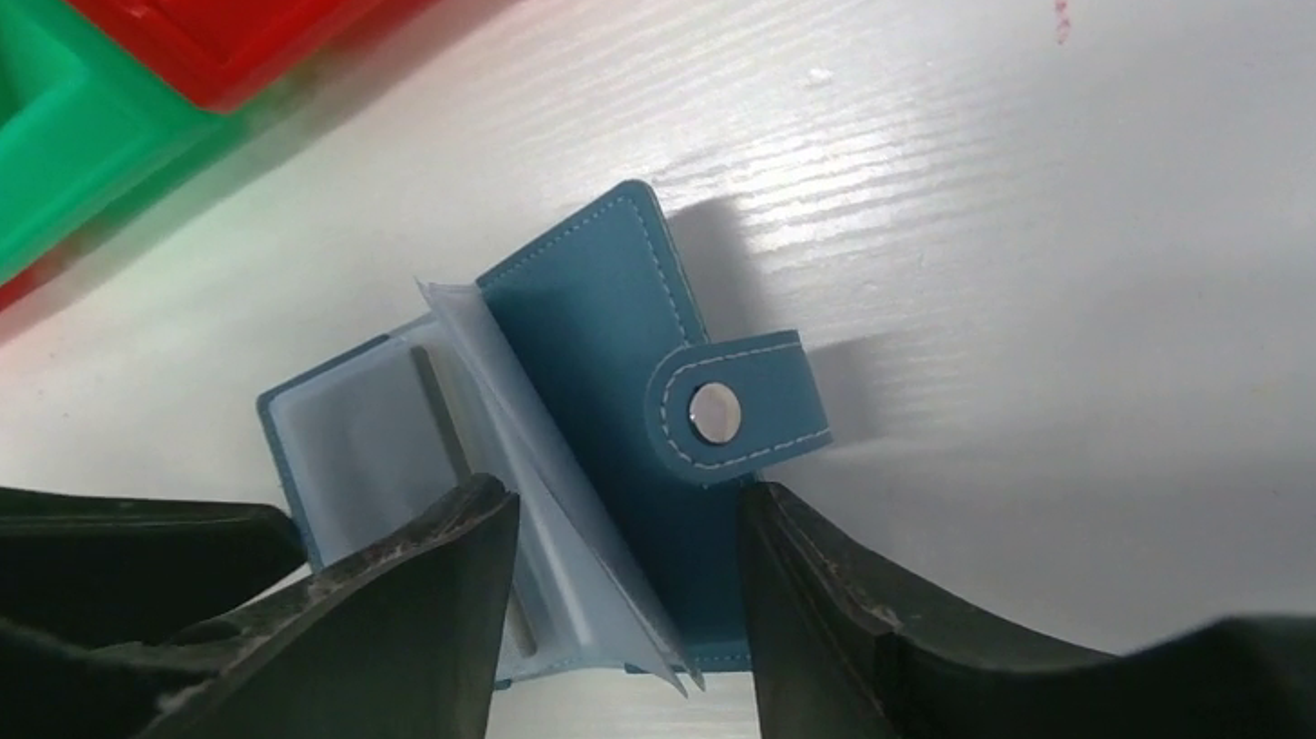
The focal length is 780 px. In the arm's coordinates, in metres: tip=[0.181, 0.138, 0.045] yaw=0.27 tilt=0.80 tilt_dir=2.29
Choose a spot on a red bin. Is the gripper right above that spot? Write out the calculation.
Red bin: at (216, 24)
Where the gripper would land: (652, 473)
Error right in the image ≈ -0.103 m
Error up in the image ≈ 0.096 m
Image right, in the arm's axes = (cos(yaw), sin(yaw)) = (cos(0.27), sin(0.27)) = (0.964, 0.267)
Image up, in the arm's axes = (-sin(yaw), cos(yaw)) = (-0.267, 0.964)
Move = error right × image right + error up × image up = -0.103 × (0.964, 0.267) + 0.096 × (-0.267, 0.964) = (-0.125, 0.065) m
Target = tip + move = (0.181, 0.138) + (-0.125, 0.065) = (0.056, 0.203) m
Length of the move = √((-0.125)² + 0.065²) = 0.141 m
Lined up (within 0.02 m)? 0.141 ≥ 0.02, so no
